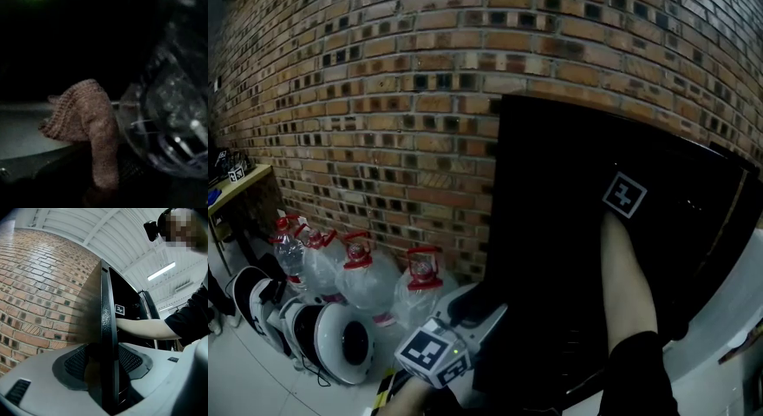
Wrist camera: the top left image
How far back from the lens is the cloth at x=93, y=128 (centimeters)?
The cloth at x=93, y=128 sits about 9.9 cm away.

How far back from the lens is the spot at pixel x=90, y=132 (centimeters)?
The spot at pixel x=90, y=132 sits about 10.1 cm away.

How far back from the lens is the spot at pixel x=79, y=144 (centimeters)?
The spot at pixel x=79, y=144 sits about 11.1 cm away.

